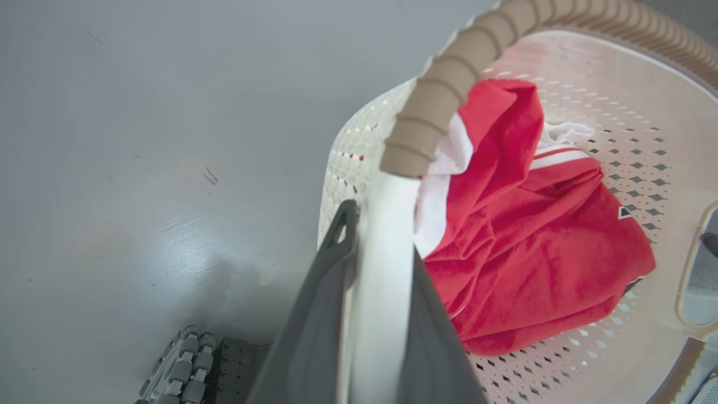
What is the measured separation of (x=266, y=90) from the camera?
1.123 feet

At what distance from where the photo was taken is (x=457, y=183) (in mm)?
149

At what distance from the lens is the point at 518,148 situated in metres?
0.145

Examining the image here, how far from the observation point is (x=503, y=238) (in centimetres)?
19.0

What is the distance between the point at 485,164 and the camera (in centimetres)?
15.0

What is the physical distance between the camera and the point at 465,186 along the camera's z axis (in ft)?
0.486

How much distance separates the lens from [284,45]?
0.328 m

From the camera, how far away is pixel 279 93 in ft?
1.132
